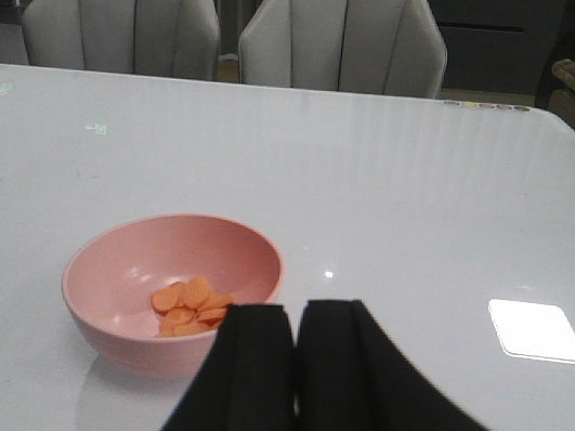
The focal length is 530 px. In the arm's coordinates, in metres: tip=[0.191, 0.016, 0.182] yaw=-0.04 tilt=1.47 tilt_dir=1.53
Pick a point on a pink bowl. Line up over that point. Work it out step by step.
Pink bowl: pixel (110, 279)
Going straight down, the gripper lands at: (296, 344)
Gap right in the picture ≈ -0.119 m
Gap up in the picture ≈ 0.209 m
Picture right, in the arm's axes = (cos(yaw), sin(yaw)) = (cos(-0.04), sin(-0.04)) = (0.999, -0.040)
Picture up, in the arm's axes = (-sin(yaw), cos(yaw)) = (0.040, 0.999)
Move = gap right · picture right + gap up · picture up = -0.119 · (0.999, -0.040) + 0.209 · (0.040, 0.999) = (-0.111, 0.214) m
Goal = tip + move = (0.191, 0.016) + (-0.111, 0.214) = (0.080, 0.230) m
Distance to move = √((-0.111)² + 0.214²) = 0.241 m
Lined up already (within 0.02 m)? 0.241 ≥ 0.02, so no
